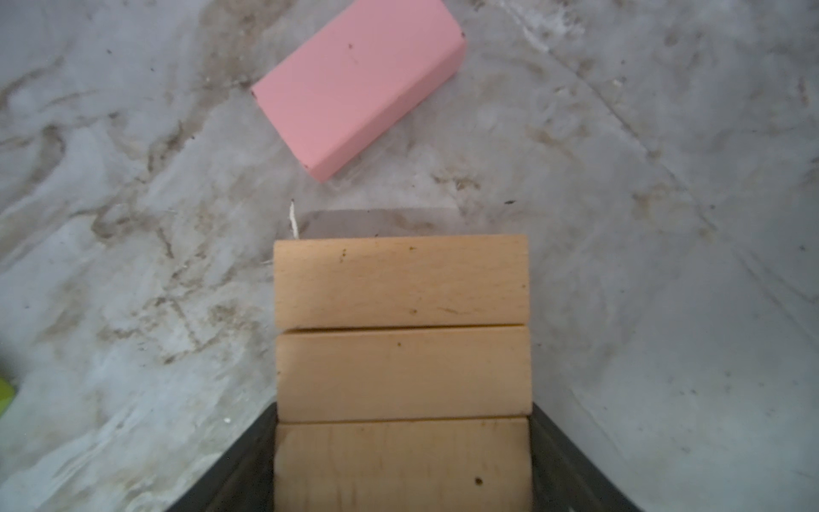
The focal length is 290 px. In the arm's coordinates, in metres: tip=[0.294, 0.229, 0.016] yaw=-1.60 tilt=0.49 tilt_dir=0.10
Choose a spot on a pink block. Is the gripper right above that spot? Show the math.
Pink block: pixel (382, 56)
Spot straight below the gripper: (400, 417)
Error right in the picture ≈ -0.004 m
Error up in the picture ≈ 0.105 m
Picture right, in the arm's axes = (cos(yaw), sin(yaw)) = (cos(-1.60), sin(-1.60)) = (-0.029, -1.000)
Picture up, in the arm's axes = (-sin(yaw), cos(yaw)) = (1.000, -0.029)
Move = error right * picture right + error up * picture up = -0.004 * (-0.029, -1.000) + 0.105 * (1.000, -0.029) = (0.105, 0.001) m
Goal = tip + move = (0.294, 0.229) + (0.105, 0.001) = (0.399, 0.230) m
Length of the move = sqrt(0.105^2 + 0.001^2) = 0.105 m
Lined up (within 0.02 m)? 0.105 >= 0.02, so no
